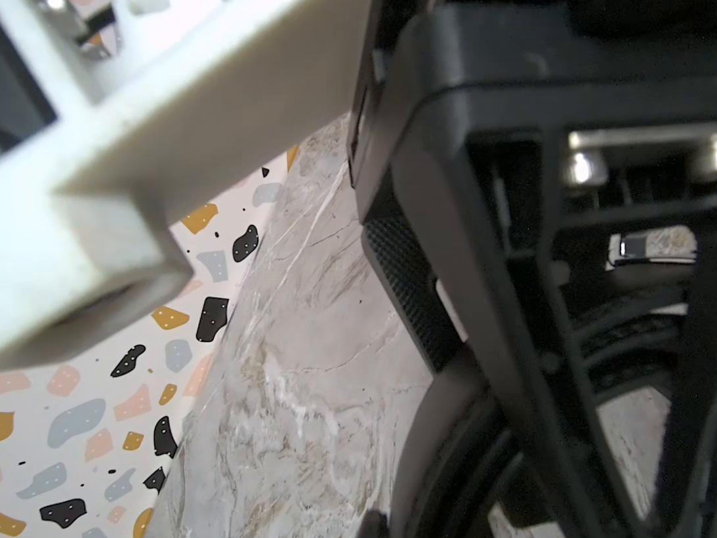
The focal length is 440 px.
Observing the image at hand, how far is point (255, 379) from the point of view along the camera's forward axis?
0.471m

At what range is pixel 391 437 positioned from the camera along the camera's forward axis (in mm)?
317

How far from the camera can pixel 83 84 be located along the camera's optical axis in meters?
0.070

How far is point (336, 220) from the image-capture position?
461 mm

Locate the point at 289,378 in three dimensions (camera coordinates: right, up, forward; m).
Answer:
(-0.063, -0.099, 0.429)

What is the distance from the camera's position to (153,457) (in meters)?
0.574

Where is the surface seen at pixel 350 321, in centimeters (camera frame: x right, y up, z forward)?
(-0.5, -4.4, 39.2)

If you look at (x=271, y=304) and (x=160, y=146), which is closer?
(x=160, y=146)

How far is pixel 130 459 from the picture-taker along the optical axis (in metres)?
0.559

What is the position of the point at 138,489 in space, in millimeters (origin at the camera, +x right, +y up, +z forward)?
(-268, -256, 569)

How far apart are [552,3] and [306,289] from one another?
0.417 meters

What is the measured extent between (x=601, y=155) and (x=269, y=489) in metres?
0.413

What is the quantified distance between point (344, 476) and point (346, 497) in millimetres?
14

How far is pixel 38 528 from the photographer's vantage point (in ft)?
1.688

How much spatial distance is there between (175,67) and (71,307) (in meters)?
0.035

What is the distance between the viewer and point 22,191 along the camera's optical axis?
66mm

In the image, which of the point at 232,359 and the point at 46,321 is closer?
the point at 46,321

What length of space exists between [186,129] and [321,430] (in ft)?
1.091

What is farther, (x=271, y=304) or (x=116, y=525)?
(x=116, y=525)

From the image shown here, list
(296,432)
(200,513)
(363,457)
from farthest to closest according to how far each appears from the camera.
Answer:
(200,513)
(296,432)
(363,457)

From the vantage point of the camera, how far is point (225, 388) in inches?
20.10

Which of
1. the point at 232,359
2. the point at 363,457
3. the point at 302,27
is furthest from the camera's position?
the point at 232,359

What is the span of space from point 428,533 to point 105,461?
58.6cm
